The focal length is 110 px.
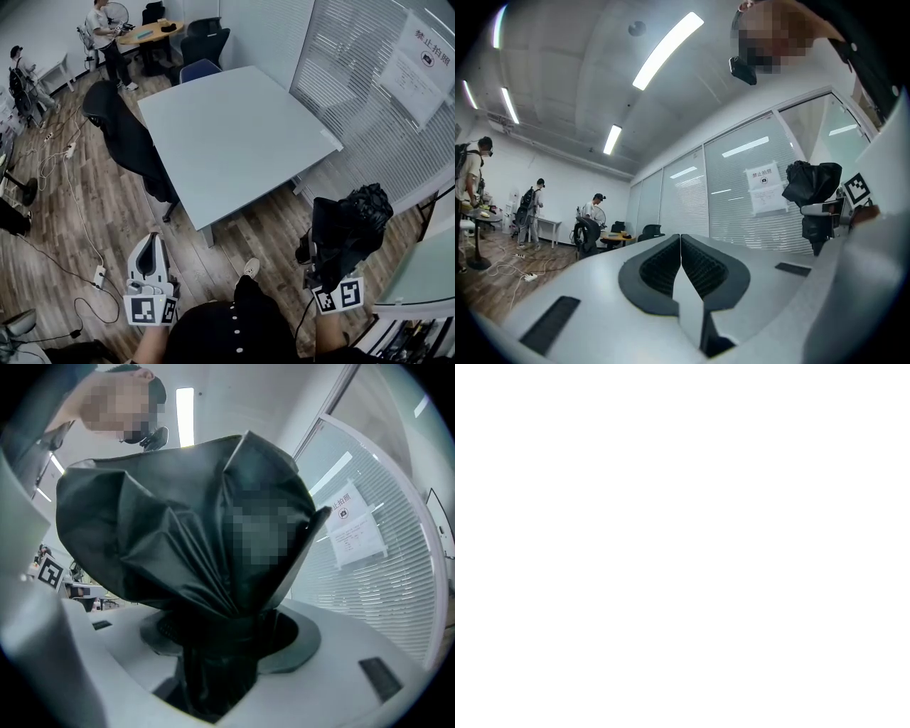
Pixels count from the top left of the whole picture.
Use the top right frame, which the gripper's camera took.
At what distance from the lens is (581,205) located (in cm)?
272.7

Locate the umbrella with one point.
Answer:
(813, 187)

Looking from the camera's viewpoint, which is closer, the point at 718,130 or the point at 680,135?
the point at 718,130

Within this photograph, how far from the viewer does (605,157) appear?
3482 mm

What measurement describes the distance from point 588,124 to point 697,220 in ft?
12.972

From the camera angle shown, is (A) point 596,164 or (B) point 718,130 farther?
(A) point 596,164

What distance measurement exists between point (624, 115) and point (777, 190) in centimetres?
342.2

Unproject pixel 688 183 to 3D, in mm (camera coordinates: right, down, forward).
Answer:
(149, 35, 1650)

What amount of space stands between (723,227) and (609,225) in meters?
3.728

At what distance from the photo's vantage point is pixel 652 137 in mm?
3060

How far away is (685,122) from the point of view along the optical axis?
7.208ft

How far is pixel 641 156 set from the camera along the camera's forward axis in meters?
3.850

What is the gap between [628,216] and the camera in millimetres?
3288

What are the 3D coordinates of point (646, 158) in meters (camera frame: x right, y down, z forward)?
(-1.085, -0.730, 3.339)

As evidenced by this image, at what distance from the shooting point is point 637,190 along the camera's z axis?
128.15 inches

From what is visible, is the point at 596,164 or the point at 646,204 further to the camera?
the point at 596,164

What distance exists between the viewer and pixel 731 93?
1441 mm

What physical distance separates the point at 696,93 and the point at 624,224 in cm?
431.5
